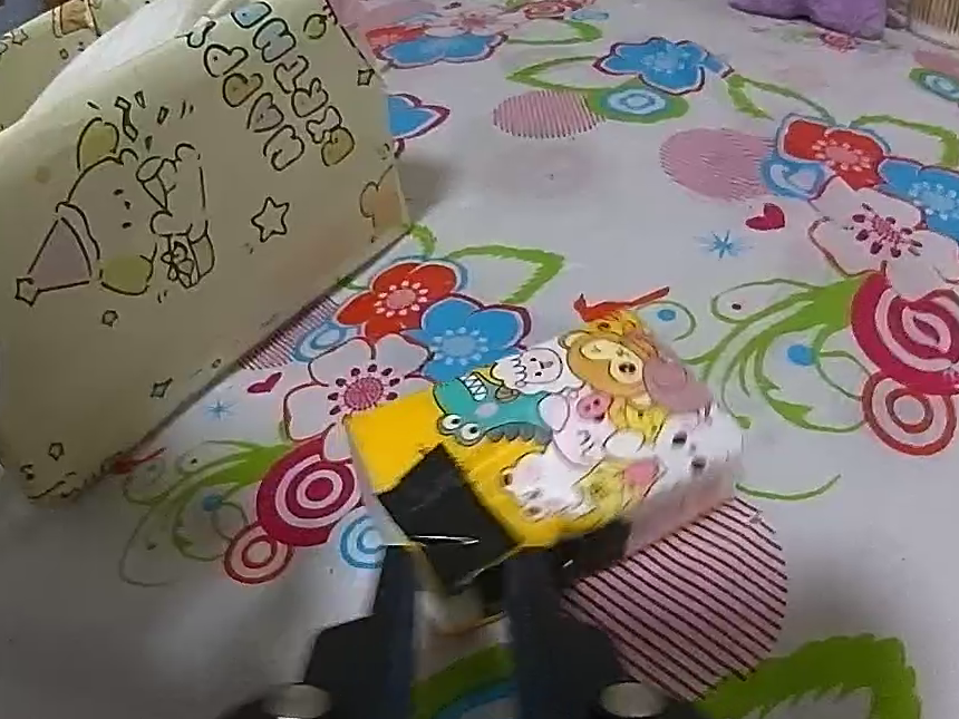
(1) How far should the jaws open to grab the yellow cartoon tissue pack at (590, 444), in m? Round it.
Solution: I'd say 0.05m.
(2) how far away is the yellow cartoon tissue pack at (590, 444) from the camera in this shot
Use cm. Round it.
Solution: It's 14cm away.
